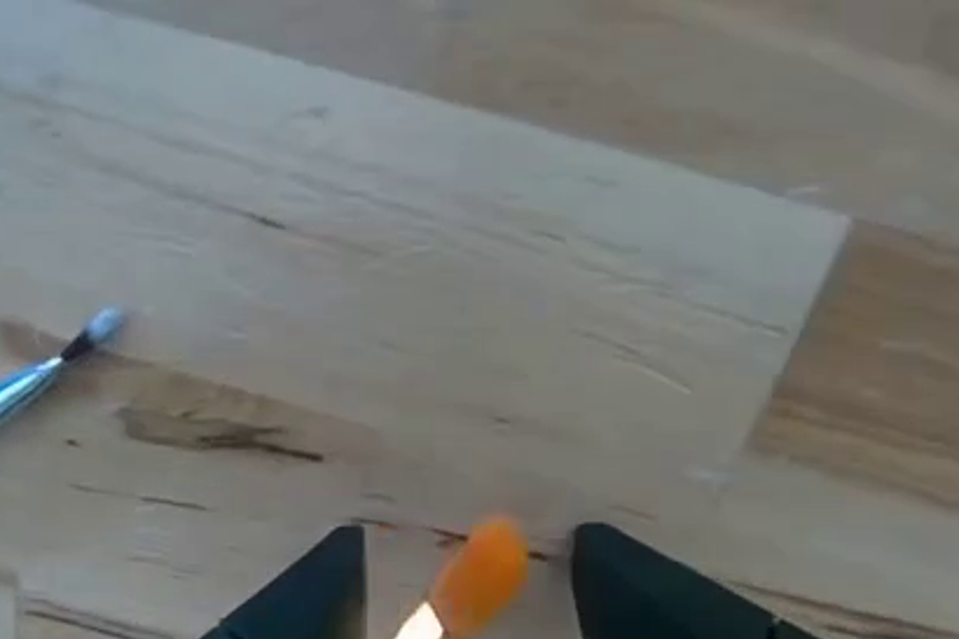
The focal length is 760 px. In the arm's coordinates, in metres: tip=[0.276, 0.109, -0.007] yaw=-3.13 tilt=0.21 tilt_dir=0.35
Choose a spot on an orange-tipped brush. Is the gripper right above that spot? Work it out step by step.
Orange-tipped brush: at (478, 583)
Spot straight below the gripper: (487, 541)
Error right in the picture ≈ -0.001 m
Error up in the picture ≈ -0.007 m
Picture right, in the arm's axes = (cos(yaw), sin(yaw)) = (cos(-3.13), sin(-3.13)) = (-1.000, -0.012)
Picture up, in the arm's axes = (-sin(yaw), cos(yaw)) = (0.012, -1.000)
Move = error right × picture right + error up × picture up = -0.001 × (-1.000, -0.012) + (-0.007) × (0.012, -1.000) = (0.001, 0.007) m
Goal = tip + move = (0.276, 0.109) + (0.001, 0.007) = (0.277, 0.116) m
Length of the move = √(0.001² + 0.007²) = 0.007 m
Lined up (within 0.02 m)? 0.007 < 0.02, so yes
